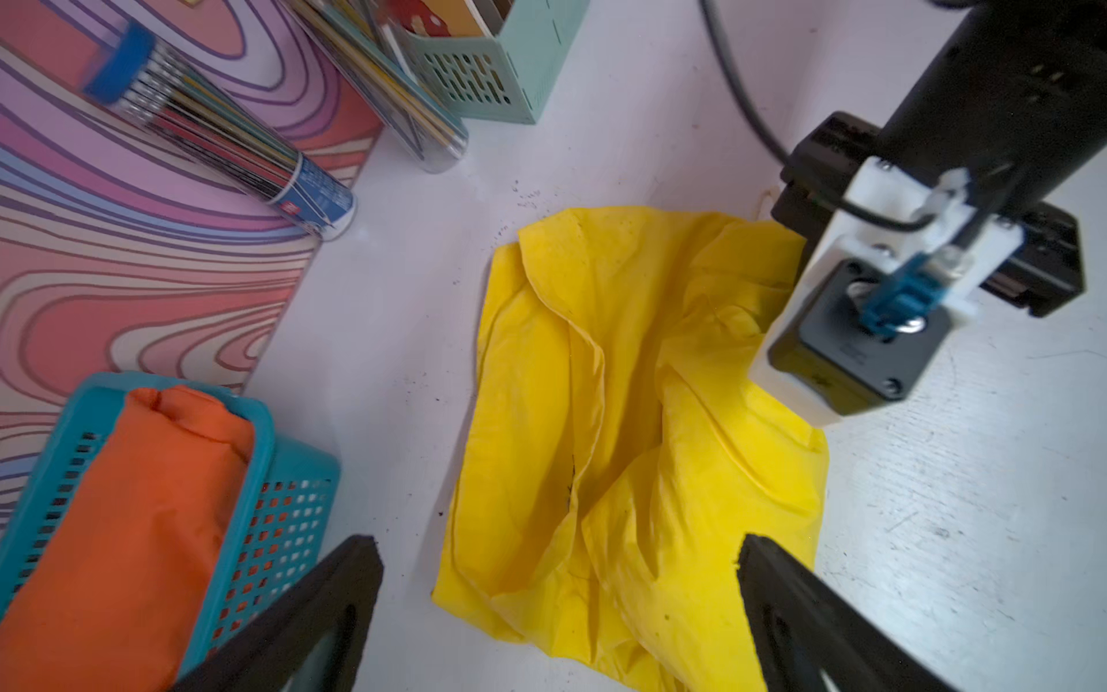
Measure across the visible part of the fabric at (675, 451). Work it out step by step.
Physical span ≈ 24.0 cm
Edge pixels: (473, 416), (825, 477)
Span in pixels = √((825 − 473)² + (477 − 416)²) = 357 px
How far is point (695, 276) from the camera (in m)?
0.277
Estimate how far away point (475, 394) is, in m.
0.342
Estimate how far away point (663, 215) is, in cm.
32.3
